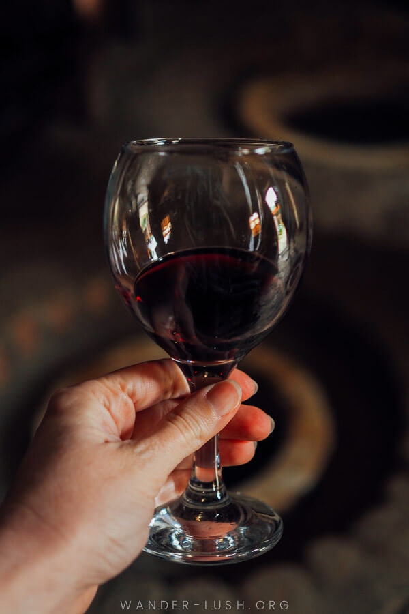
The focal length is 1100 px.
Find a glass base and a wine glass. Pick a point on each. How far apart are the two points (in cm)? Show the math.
Glass base: at (213, 531), depth ≈ 44.1 cm
Wine glass: at (206, 295), depth ≈ 39.6 cm
Offset in the image plane ≈ 9.4 cm
Depth offset = 44.1 − 39.6 = 4.5 cm
Total distance = √(offset in the image plane² + depth offset²) = √(9.4² + 4.5²) = 10.4 cm
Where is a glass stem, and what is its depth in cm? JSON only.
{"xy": [205, 456], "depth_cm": 44.7}
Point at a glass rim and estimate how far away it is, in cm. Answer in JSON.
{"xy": [210, 144], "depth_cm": 39.5}
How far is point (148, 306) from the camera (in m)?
0.408
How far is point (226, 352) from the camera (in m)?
0.418
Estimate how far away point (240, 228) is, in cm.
40.3
